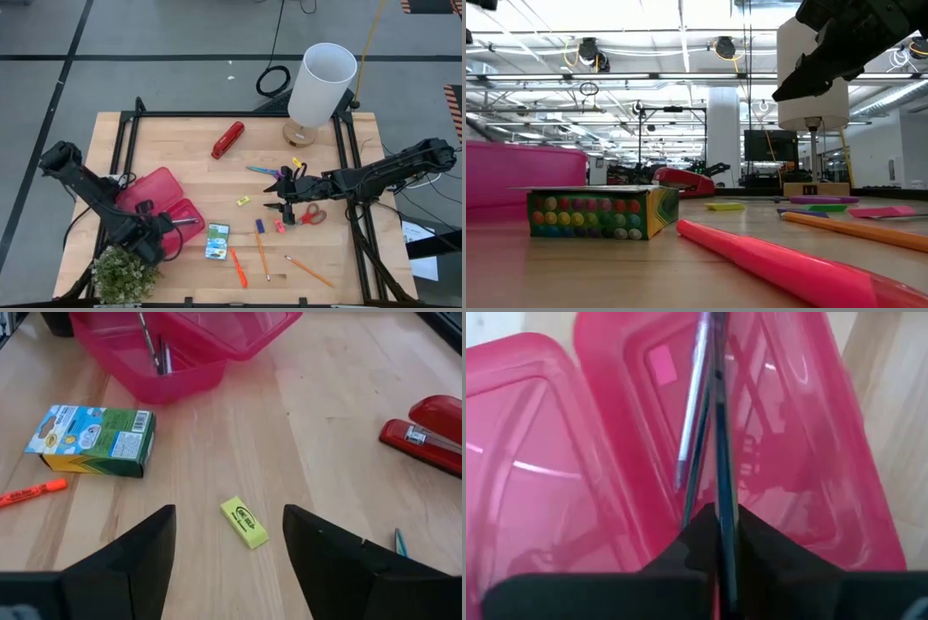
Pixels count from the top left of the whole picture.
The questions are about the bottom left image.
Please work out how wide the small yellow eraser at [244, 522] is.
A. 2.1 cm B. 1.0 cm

A. 2.1 cm

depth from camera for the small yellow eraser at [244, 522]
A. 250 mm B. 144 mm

A. 250 mm

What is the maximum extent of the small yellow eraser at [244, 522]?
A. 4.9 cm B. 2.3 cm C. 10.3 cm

A. 4.9 cm

